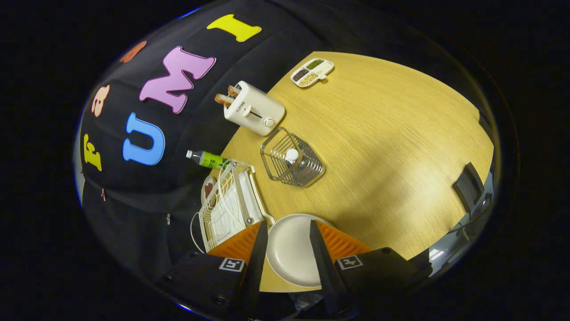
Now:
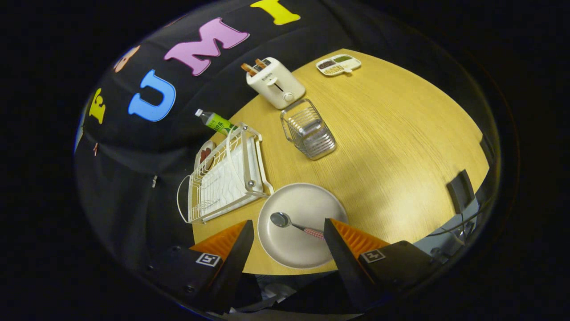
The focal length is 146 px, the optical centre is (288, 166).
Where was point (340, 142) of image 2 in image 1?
[328, 163]
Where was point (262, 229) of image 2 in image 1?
[273, 259]
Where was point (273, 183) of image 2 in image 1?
[273, 214]
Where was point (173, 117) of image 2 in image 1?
[168, 159]
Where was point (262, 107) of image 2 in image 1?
[248, 135]
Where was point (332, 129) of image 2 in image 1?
[318, 149]
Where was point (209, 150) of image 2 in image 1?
[211, 185]
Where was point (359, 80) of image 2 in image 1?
[336, 85]
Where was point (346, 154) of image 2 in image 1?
[336, 175]
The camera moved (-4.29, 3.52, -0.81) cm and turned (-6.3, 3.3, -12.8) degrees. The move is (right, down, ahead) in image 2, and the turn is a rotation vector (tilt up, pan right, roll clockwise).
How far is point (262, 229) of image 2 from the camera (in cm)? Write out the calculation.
Match in image 1: (273, 259)
Lens distortion: too large to triangulate
Depth ≈ 28.9 cm
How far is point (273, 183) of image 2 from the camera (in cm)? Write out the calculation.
Match in image 1: (273, 214)
Lens distortion: too large to triangulate
Depth ≈ 34.8 cm
